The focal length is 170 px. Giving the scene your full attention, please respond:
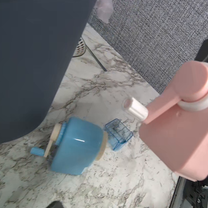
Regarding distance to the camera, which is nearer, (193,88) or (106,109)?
(193,88)

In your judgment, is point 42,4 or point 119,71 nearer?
point 42,4

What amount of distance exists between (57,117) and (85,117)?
0.058m

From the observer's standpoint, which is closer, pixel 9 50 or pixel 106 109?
pixel 9 50

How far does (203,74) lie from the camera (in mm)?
97

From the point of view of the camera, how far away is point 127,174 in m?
0.334

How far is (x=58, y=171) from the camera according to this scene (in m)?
0.281

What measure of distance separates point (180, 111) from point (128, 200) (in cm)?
25.1

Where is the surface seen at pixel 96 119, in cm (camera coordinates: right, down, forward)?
(-1.3, 3.6, 40.0)

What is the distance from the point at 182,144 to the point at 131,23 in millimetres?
704

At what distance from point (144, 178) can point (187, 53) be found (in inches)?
19.54

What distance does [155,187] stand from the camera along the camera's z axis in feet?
1.116

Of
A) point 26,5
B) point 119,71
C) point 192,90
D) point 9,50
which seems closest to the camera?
point 192,90

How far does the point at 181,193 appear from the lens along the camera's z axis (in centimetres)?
35.7

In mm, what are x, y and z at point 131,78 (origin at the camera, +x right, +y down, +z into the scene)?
(108, -88, 617)

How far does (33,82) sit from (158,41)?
1.880 feet

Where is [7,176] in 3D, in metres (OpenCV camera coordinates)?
(-0.127, 0.093, 0.256)

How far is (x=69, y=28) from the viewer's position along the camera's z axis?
0.207 m

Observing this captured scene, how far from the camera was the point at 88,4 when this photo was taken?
0.652 feet

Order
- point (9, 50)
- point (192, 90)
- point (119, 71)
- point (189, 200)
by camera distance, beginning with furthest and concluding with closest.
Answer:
1. point (119, 71)
2. point (189, 200)
3. point (9, 50)
4. point (192, 90)

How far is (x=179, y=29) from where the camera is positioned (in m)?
0.605

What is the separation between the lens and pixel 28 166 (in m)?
0.275

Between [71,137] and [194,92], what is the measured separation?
185 mm
